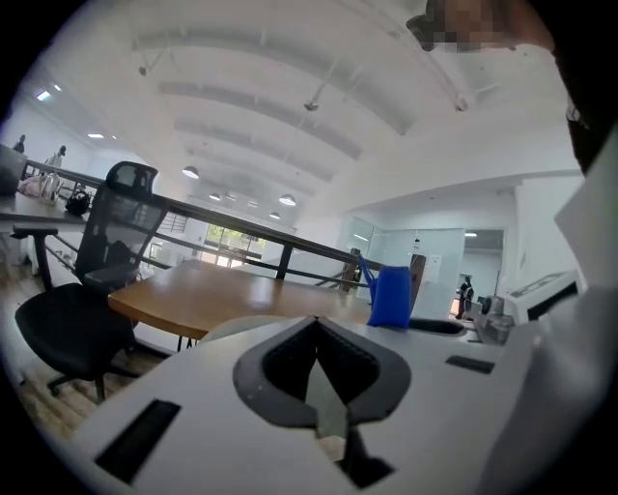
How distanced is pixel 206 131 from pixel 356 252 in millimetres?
5170

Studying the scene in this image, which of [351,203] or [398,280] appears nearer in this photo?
[398,280]

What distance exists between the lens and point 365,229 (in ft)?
14.37

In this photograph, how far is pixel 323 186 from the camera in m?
4.98

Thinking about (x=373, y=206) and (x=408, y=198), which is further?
(x=373, y=206)

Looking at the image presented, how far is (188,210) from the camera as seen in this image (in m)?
0.70

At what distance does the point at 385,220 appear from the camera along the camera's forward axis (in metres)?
4.20

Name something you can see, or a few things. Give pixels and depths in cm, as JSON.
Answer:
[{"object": "blue cloth", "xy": [391, 296], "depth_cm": 12.5}]

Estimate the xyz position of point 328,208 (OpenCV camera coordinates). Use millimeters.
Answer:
(517, -1135, 4264)

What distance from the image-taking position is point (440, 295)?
2496 millimetres

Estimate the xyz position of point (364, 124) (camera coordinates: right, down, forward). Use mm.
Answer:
(1065, -2456, 2338)

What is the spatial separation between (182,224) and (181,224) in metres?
0.09

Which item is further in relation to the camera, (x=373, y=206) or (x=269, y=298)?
(x=373, y=206)

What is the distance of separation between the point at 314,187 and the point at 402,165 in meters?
3.50

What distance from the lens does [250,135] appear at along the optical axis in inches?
129.62

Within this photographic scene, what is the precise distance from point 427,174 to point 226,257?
2.52 m

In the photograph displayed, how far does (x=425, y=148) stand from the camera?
65.33 inches

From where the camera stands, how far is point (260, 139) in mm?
3407
